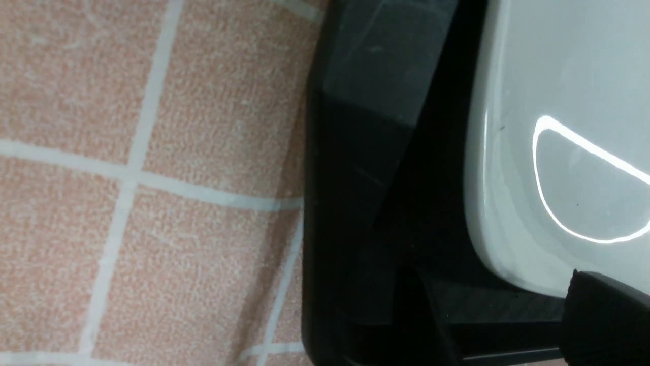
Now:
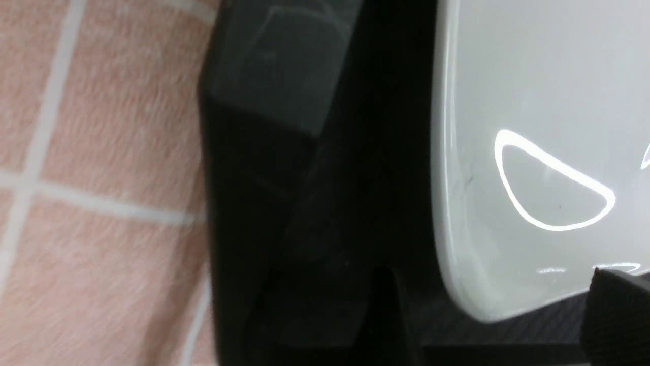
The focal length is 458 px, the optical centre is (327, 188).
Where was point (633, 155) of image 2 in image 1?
out of view
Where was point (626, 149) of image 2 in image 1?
out of view
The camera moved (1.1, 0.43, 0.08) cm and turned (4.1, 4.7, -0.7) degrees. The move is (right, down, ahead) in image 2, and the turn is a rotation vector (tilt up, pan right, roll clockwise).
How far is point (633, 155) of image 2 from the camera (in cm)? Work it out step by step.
Same point in image 1: out of view, so can't triangulate
Depth by eye ≈ 19.0 cm
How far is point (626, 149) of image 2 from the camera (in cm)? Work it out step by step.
Same point in image 1: out of view, so can't triangulate
Depth by eye ≈ 18.6 cm
